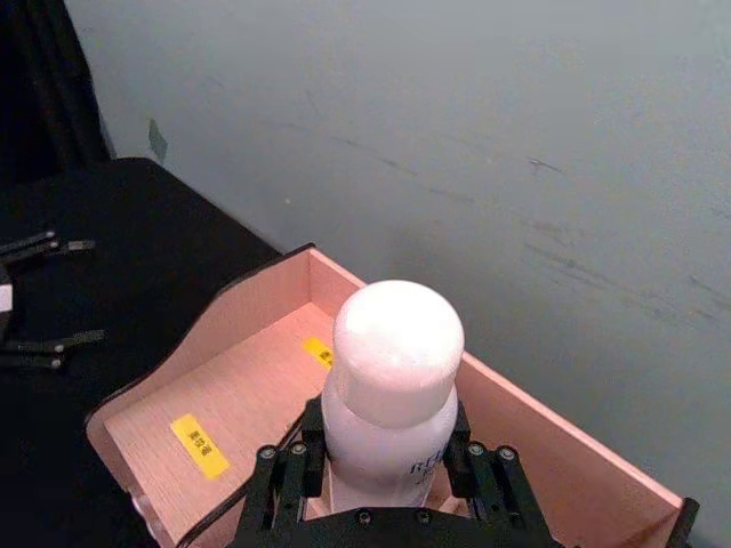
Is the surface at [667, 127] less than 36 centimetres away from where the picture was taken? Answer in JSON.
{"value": true}
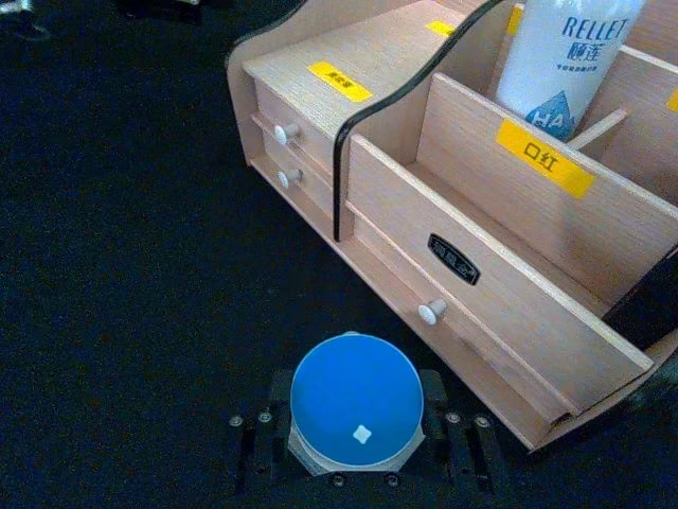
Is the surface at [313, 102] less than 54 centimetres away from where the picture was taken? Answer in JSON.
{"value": true}
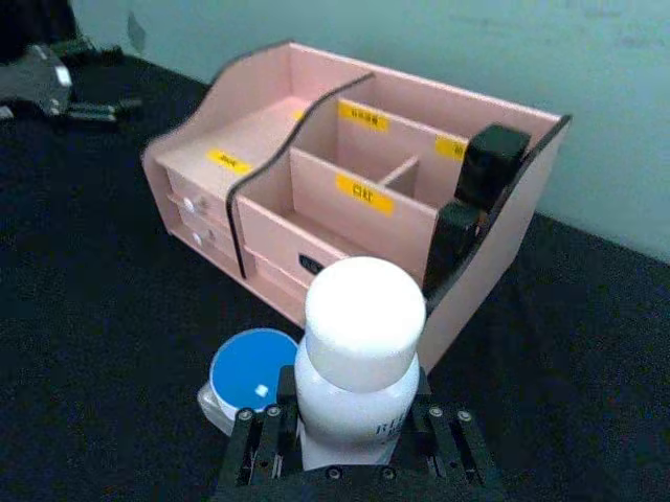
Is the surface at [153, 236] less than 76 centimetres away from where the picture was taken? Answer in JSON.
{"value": true}
